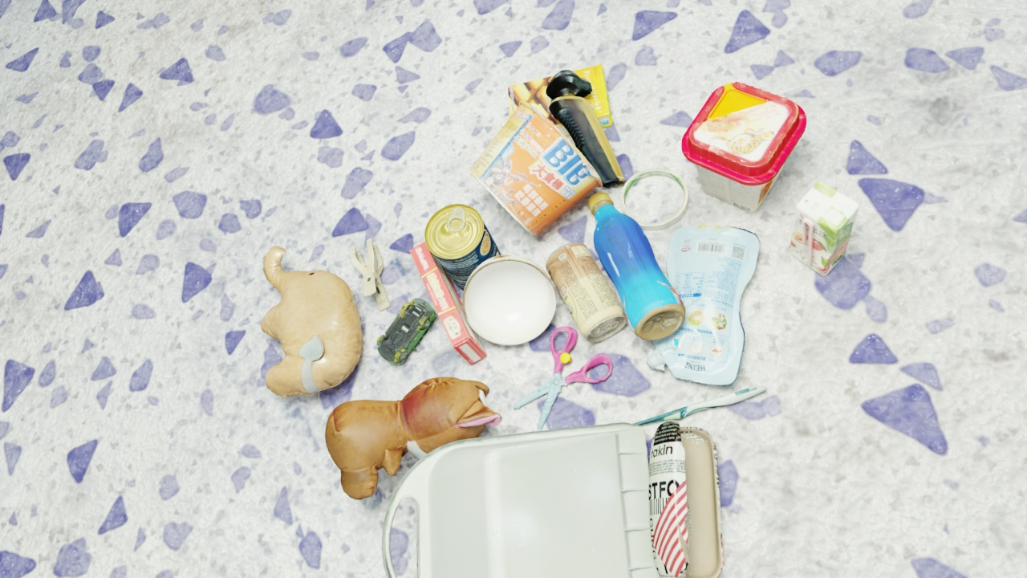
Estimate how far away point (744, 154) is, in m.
0.818
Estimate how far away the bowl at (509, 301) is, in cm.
91.2
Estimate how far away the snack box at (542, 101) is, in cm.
103.3
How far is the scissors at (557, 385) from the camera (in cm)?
88.5
